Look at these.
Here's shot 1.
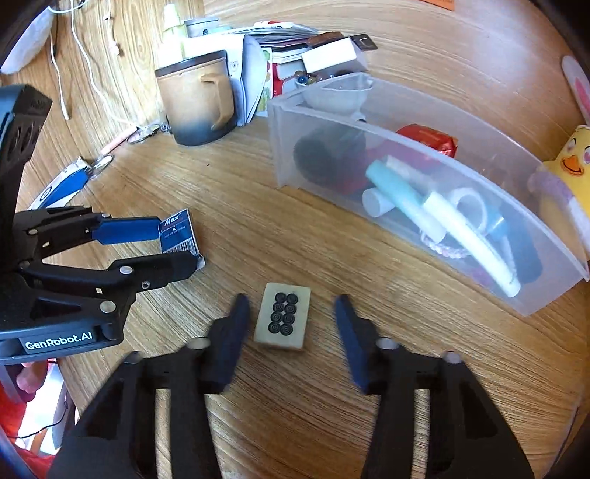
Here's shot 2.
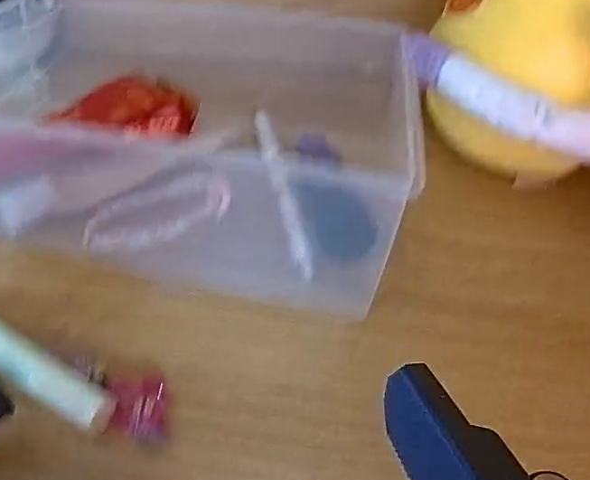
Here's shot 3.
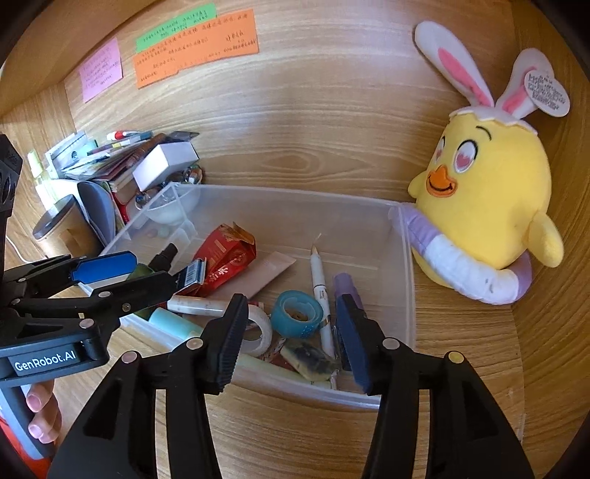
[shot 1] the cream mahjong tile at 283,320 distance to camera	109 mm
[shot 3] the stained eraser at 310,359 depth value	141 mm
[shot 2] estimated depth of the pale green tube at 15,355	191 mm
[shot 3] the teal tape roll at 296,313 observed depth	172 mm
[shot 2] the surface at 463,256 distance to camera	278 mm
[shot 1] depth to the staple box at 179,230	148 mm
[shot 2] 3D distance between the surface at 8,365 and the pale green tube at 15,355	5 mm
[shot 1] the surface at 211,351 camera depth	72 mm
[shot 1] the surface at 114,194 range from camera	214 mm
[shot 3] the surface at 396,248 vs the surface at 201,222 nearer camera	The surface at 396,248
